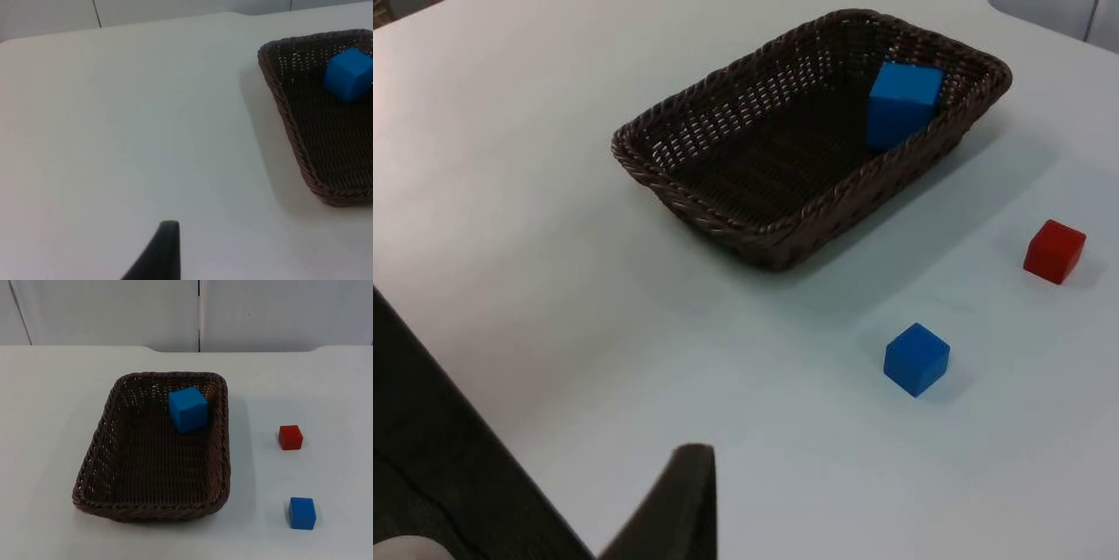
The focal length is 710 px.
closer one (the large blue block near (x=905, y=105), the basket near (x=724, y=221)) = The basket
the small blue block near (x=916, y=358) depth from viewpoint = 0.458 metres
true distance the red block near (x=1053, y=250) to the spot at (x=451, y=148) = 0.548 metres
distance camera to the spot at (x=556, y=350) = 0.516 metres
